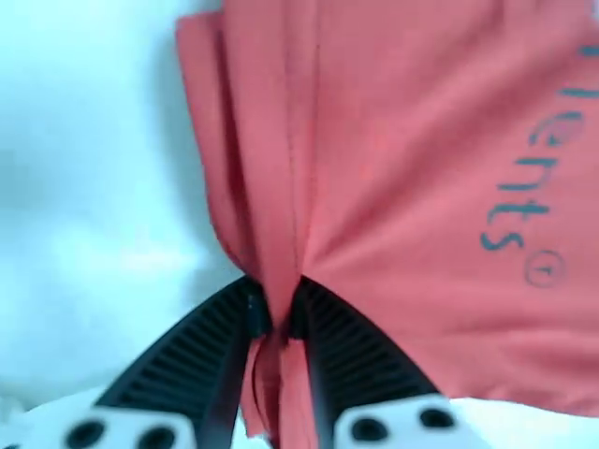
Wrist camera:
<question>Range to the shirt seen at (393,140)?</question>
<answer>129 mm.</answer>
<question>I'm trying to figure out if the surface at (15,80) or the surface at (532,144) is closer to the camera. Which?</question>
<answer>The surface at (15,80).</answer>
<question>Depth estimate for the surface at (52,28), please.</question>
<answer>97 mm.</answer>
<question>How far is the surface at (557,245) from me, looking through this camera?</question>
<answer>151 mm.</answer>
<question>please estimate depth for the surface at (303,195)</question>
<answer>128 mm.</answer>
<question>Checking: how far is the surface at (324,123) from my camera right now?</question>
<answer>125 mm.</answer>
